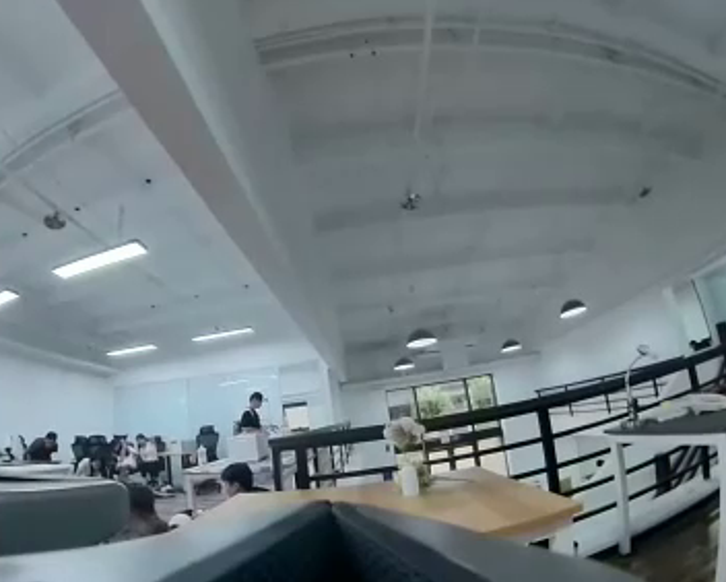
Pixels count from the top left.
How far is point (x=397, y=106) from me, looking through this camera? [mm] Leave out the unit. 2715
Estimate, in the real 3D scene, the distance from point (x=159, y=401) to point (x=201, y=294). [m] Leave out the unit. 2.555
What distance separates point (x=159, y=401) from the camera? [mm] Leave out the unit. 5384
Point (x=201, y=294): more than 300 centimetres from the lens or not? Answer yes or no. yes
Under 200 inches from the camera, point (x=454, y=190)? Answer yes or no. yes
